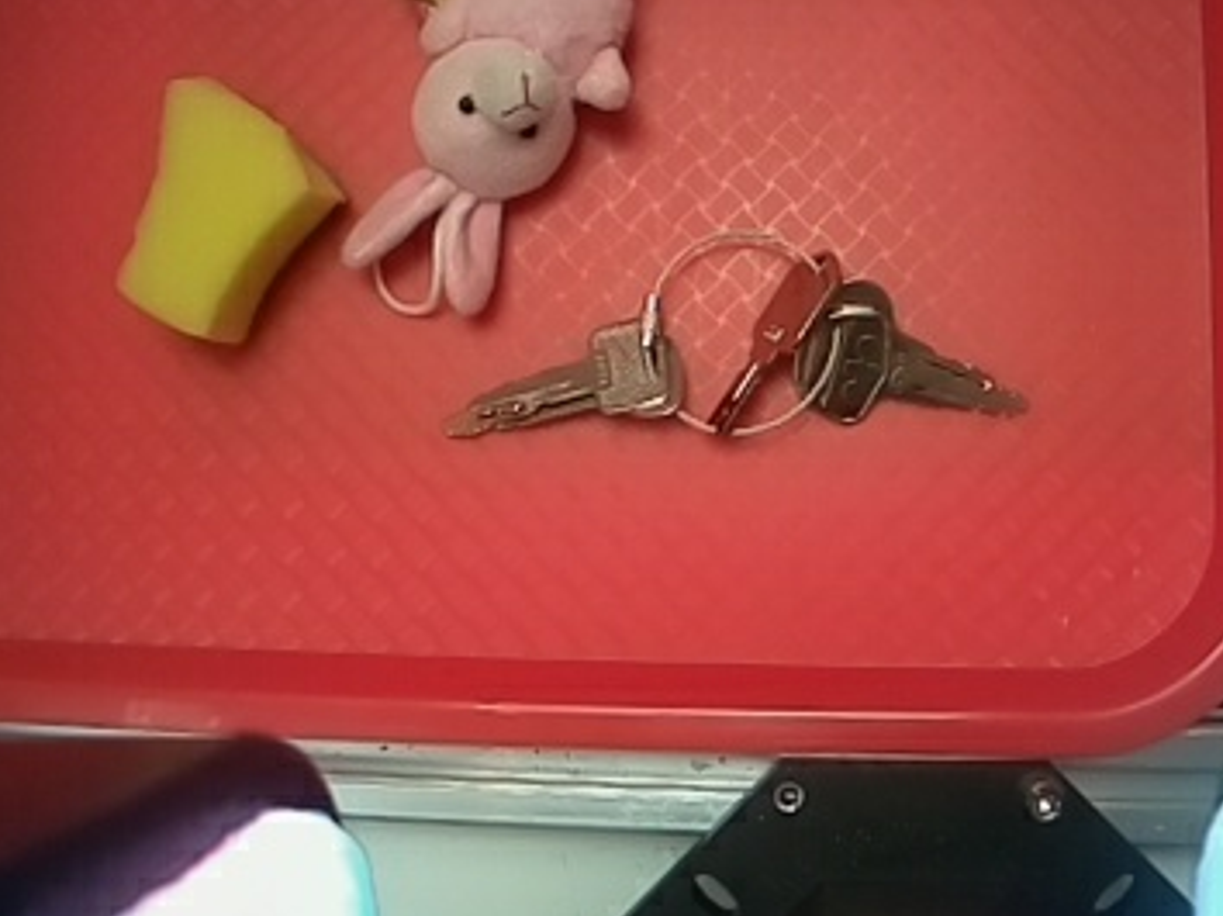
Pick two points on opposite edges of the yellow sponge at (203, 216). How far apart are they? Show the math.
Actual size ≈ 6.3 cm
Opposite edges: (138, 308), (271, 123)
Apparent size = √((271 - 138)² + (308 - 123)²) = 228 px
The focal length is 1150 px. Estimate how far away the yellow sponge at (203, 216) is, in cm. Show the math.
Depth = focal length × actual size / apparent size = 1150 × 6.3 / 228 = 31.8 cm
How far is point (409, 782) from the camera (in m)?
0.344
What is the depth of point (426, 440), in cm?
32.3
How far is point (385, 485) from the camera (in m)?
0.322
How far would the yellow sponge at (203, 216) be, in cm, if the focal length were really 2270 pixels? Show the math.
Depth = focal length × actual size / apparent size = 2270 × 6.3 / 228 = 62.7 cm
